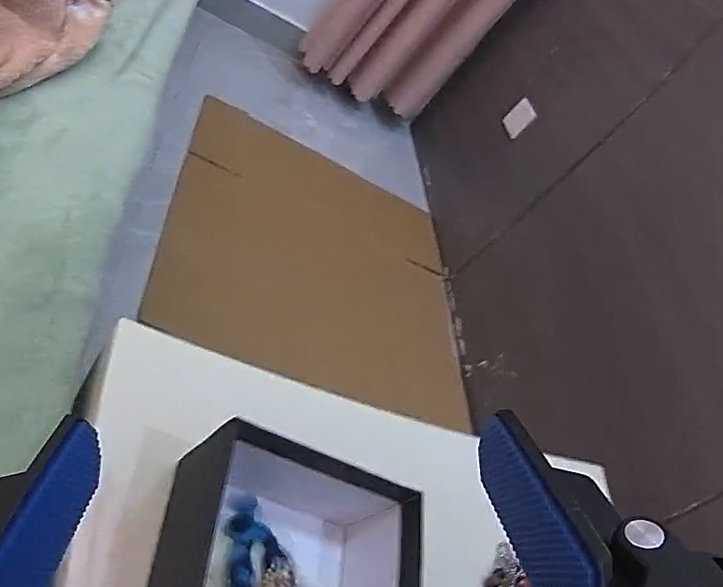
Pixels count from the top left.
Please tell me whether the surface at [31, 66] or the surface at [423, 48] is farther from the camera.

the surface at [423, 48]

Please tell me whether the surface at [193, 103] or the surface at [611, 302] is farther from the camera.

the surface at [193, 103]

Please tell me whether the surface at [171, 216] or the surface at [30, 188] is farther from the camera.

the surface at [171, 216]

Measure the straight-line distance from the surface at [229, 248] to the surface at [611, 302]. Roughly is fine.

71 cm

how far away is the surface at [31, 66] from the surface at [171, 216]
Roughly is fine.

67 cm

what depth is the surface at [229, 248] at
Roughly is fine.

104 cm

